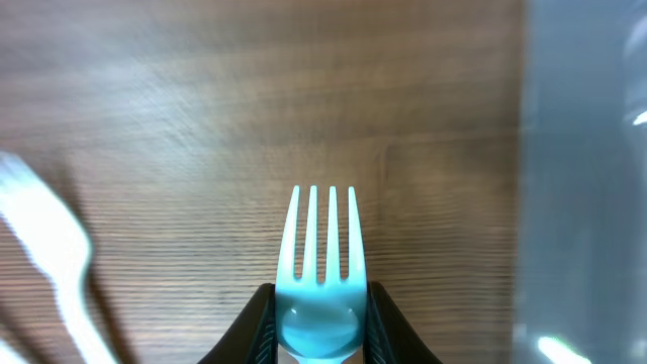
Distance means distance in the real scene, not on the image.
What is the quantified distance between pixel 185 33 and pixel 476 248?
0.16 m

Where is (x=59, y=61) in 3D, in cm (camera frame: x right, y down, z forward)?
(-11.9, -5.5, 14.6)

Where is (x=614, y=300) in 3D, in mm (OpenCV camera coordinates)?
(140, 57, 156)

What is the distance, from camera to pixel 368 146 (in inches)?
5.84

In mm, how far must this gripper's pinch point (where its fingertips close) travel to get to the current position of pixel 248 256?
72

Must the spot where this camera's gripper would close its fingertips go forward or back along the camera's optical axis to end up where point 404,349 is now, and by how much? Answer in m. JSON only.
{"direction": "back", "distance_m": 0.037}

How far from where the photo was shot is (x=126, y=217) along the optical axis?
156 millimetres

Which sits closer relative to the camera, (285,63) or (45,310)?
(285,63)

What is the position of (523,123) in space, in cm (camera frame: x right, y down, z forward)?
(8.9, -2.6, 14.5)

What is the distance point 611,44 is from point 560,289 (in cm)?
11.2

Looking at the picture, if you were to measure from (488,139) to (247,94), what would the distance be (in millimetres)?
110

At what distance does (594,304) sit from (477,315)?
0.185 ft

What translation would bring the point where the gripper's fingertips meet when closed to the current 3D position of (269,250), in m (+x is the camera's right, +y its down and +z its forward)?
(-0.025, -0.002, 0.061)

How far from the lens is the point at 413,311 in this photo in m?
0.16

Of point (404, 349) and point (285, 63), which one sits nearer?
point (404, 349)

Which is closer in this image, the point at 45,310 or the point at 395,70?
the point at 395,70

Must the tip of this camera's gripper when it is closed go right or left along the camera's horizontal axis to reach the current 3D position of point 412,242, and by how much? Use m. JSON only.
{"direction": "right", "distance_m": 0.043}

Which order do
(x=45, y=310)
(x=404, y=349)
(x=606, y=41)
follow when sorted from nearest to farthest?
(x=404, y=349)
(x=606, y=41)
(x=45, y=310)

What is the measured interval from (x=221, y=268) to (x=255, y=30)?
4.35 inches

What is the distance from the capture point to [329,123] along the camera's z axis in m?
0.15

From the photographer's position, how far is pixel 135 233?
15.7 centimetres

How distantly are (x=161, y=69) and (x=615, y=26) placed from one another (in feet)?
0.65

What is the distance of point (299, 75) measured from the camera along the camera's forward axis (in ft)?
0.47

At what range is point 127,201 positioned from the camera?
0.15 metres

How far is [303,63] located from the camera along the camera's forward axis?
0.471 ft

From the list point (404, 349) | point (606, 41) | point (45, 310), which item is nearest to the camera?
point (404, 349)

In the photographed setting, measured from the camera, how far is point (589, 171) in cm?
14.7
